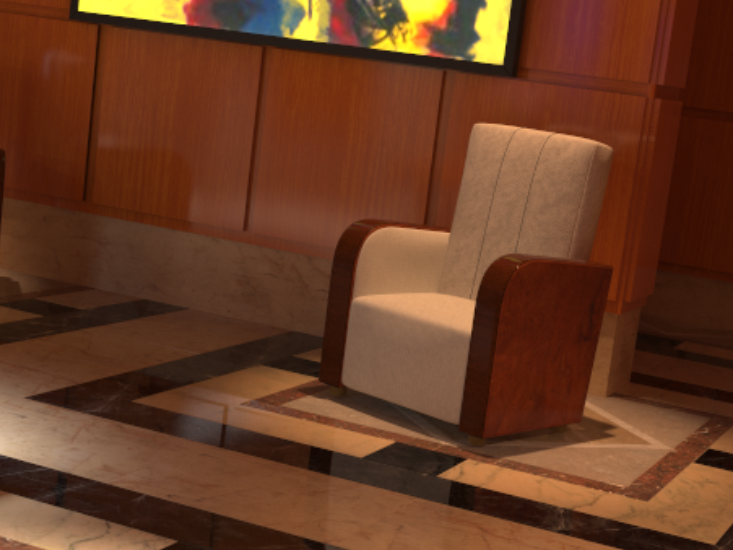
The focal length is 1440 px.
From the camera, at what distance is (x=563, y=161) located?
4711mm

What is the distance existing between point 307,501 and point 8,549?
84 cm

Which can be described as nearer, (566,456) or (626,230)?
(566,456)

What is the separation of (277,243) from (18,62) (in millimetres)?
1465

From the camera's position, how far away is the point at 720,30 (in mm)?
7174

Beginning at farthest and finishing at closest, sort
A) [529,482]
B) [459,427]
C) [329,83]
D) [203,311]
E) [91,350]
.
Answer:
[203,311], [329,83], [91,350], [459,427], [529,482]

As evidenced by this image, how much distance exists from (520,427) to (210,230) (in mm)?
2011

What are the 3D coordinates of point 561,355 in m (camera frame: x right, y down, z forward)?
(0.62, 0.26, 4.58)

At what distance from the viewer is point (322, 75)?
5.72 meters

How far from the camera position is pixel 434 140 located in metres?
5.54

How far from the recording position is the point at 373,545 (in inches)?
135

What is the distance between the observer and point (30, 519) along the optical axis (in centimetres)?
334

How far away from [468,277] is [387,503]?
1.32 m

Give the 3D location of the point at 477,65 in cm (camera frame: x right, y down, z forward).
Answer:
(41, -78, 536)

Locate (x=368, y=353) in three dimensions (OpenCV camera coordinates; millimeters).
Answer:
(6, 257, 4696)

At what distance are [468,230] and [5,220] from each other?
8.22 feet

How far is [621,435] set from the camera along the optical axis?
189 inches

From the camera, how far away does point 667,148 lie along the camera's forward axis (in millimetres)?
5385

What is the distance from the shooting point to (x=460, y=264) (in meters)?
4.95

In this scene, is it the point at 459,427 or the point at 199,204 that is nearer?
the point at 459,427

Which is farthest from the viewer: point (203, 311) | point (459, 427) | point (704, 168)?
point (704, 168)

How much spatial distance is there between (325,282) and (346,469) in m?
1.88
